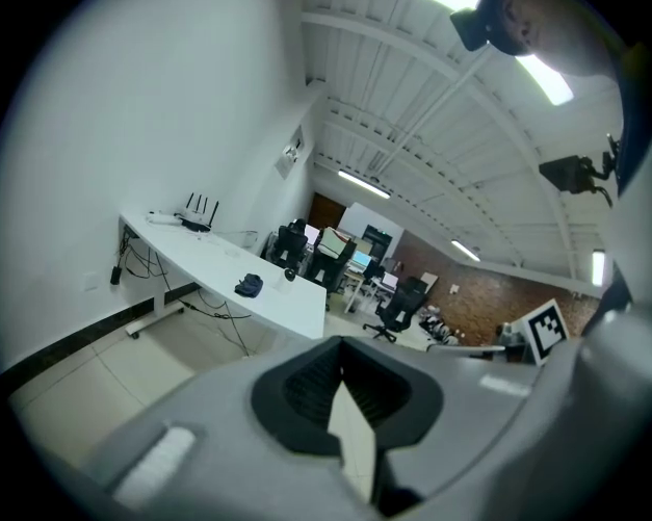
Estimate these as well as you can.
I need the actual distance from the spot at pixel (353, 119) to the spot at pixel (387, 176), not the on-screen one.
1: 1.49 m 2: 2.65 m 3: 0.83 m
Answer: 1
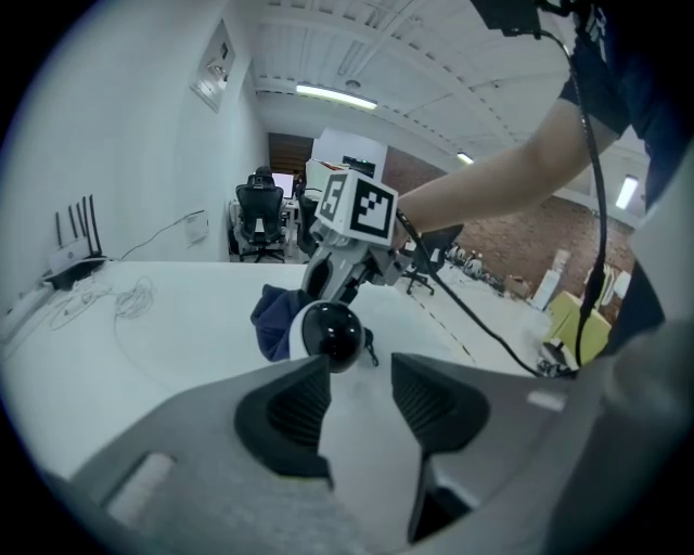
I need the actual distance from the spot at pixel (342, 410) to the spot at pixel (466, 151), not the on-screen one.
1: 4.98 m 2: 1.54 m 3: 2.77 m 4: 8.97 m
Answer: 1
